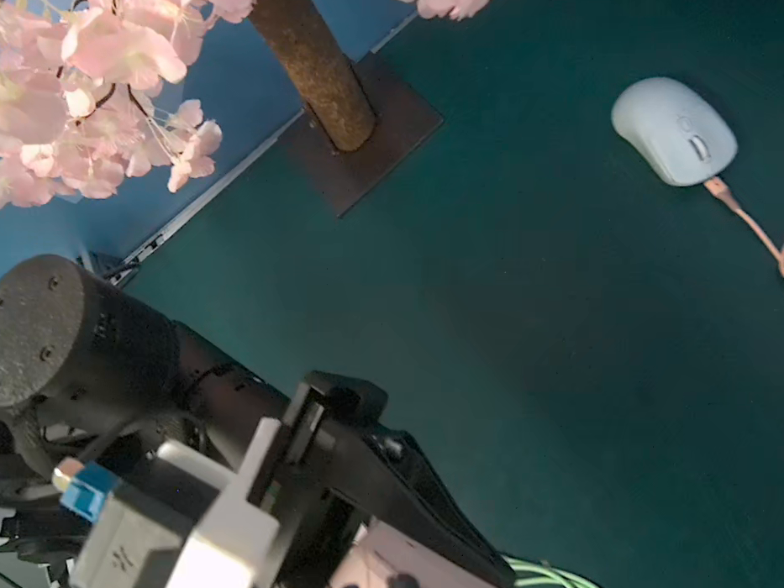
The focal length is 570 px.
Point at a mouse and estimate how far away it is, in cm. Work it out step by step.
Location: (665, 119)
Edges: (632, 85), (716, 174)
Size in the image = √((716 - 632)² + (174 - 85)²) = 122 px
Physical size ≈ 10.1 cm
Distance from the camera = focal length · physical size / size in the image = 570 · 10.1 / 122 = 47.2 cm
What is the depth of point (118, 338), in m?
0.225
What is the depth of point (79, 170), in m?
0.434
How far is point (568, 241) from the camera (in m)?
0.496
